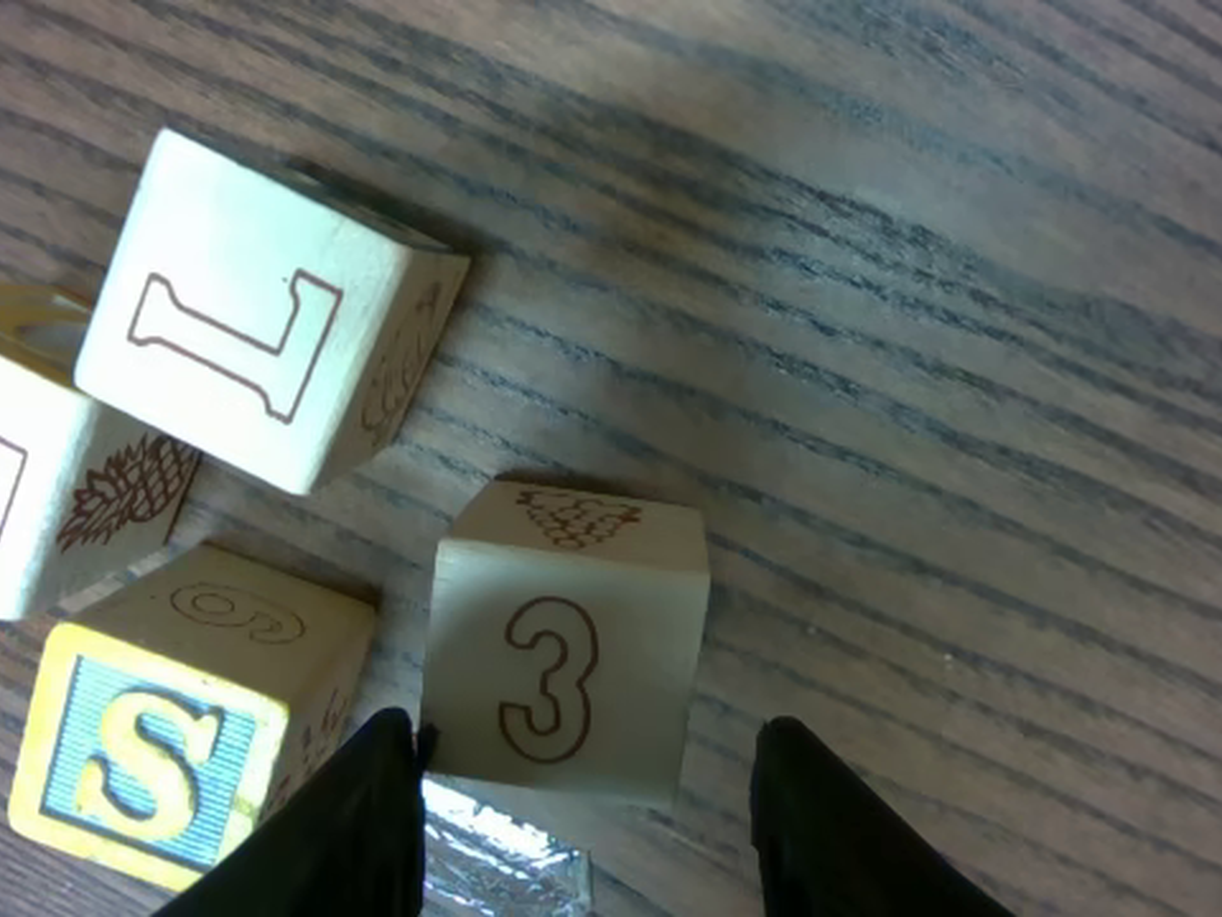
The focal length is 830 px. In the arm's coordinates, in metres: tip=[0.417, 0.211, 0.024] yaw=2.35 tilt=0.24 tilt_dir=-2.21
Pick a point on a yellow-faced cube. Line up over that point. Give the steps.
Yellow-faced cube: at (194, 689)
Spot straight below the gripper: (607, 758)
Error right in the picture: about -0.048 m
Error up in the picture: about 0.007 m
Picture right, in the arm's axes = (cos(yaw), sin(yaw)) = (cos(2.35), sin(2.35)) = (-0.703, 0.711)
Picture up, in the arm's axes = (-sin(yaw), cos(yaw)) = (-0.711, -0.703)
Move = error right * picture right + error up * picture up = -0.048 * (-0.703, 0.711) + 0.007 * (-0.711, -0.703) = (0.029, -0.039) m
New position = tip + move = (0.417, 0.211) + (0.029, -0.039) = (0.446, 0.172) m
Length of the move = sqrt(0.029^2 + (-0.039)^2) = 0.049 m
Lined up before the move (within 0.02 m)? 0.049 >= 0.02, so no
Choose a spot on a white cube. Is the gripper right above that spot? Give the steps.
White cube: at (273, 304)
Spot straight below the gripper: (607, 758)
Error right in the picture: about -0.036 m
Error up in the picture: about 0.051 m
Picture right, in the arm's axes = (cos(yaw), sin(yaw)) = (cos(2.35), sin(2.35)) = (-0.703, 0.711)
Picture up, in the arm's axes = (-sin(yaw), cos(yaw)) = (-0.711, -0.703)
Move = error right * picture right + error up * picture up = -0.036 * (-0.703, 0.711) + 0.051 * (-0.711, -0.703) = (-0.011, -0.061) m
New position = tip + move = (0.417, 0.211) + (-0.011, -0.061) = (0.406, 0.150) m
Length of the move = sqrt((-0.011)^2 + (-0.061)^2) = 0.062 m
Lined up (within 0.02 m)? 0.062 >= 0.02, so no
